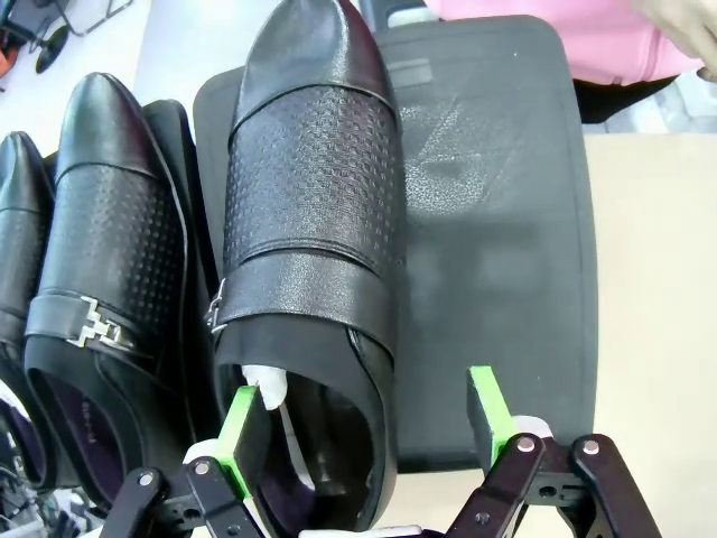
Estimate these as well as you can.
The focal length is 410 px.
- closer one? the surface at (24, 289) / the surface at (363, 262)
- the surface at (363, 262)
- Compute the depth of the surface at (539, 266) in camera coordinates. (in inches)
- 7.8 inches
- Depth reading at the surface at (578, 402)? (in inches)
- 8.1 inches
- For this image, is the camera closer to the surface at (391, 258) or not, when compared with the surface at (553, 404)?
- yes
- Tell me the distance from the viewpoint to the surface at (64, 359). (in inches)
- 6.1 inches
